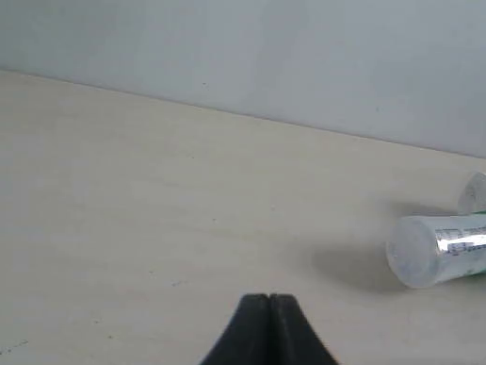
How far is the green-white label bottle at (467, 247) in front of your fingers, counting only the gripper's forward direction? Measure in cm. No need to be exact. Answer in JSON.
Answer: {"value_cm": 26}
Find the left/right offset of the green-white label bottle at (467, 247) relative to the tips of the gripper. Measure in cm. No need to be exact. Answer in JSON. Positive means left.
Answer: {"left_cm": -17}
